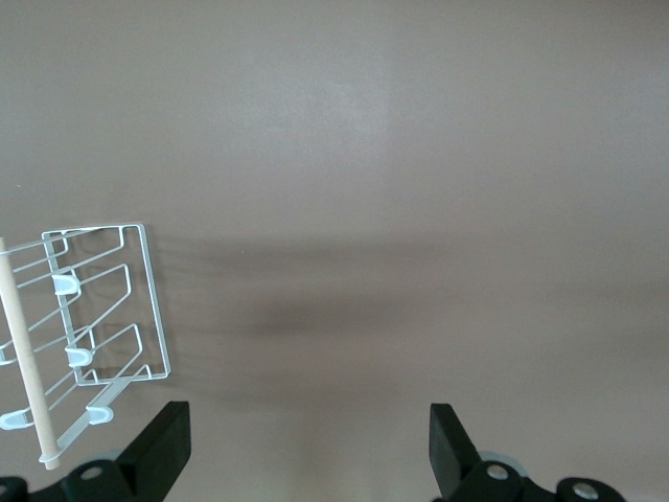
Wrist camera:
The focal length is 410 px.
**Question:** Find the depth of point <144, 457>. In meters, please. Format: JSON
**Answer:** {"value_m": 0.115}

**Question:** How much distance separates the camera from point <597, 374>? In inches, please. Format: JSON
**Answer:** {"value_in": 24.6}

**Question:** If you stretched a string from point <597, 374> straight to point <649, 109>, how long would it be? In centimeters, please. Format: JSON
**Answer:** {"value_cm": 39.1}

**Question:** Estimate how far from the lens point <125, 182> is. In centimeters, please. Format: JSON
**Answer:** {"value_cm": 54.0}

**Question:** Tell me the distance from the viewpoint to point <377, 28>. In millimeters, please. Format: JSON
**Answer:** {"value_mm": 507}

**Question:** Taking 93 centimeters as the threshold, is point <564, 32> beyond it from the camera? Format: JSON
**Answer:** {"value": false}

